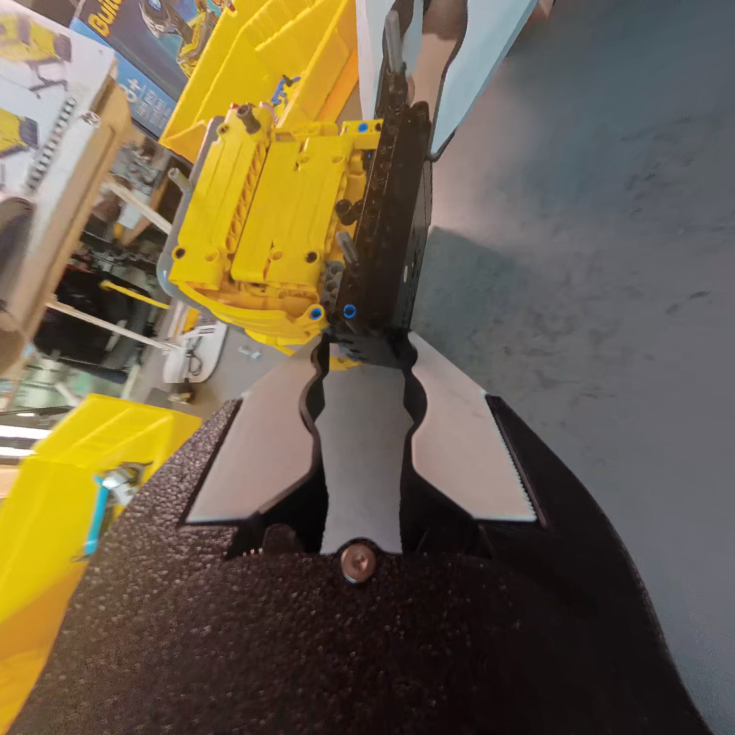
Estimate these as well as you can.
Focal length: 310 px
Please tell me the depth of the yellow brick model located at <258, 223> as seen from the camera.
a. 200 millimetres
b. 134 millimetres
b.

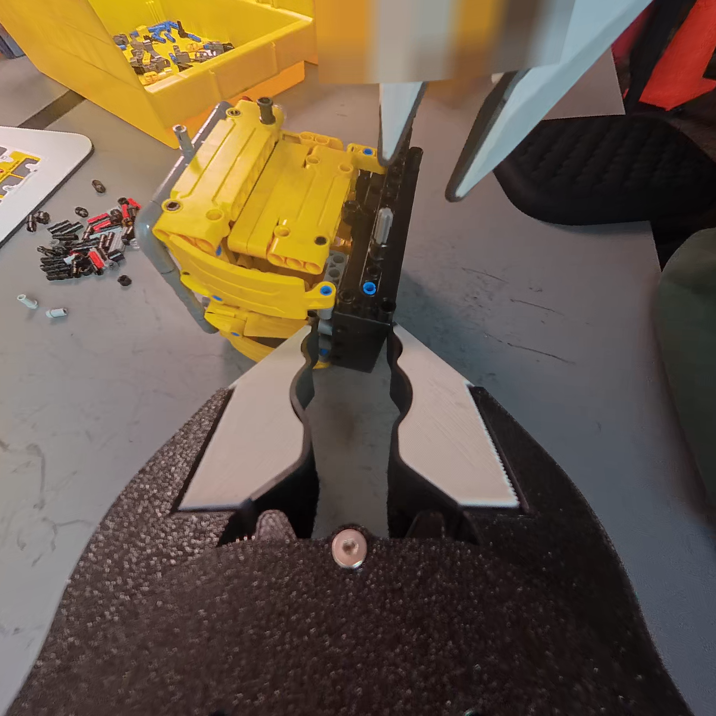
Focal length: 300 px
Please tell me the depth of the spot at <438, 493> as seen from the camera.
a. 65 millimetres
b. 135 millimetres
a.

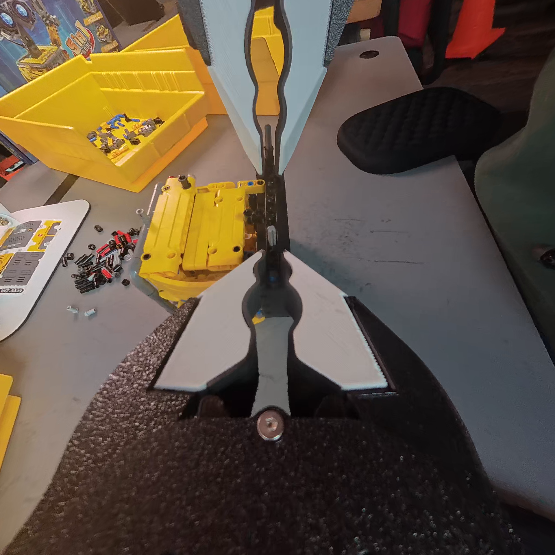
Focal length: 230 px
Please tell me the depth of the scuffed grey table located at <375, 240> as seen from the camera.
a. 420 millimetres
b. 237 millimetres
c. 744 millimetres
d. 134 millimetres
b.

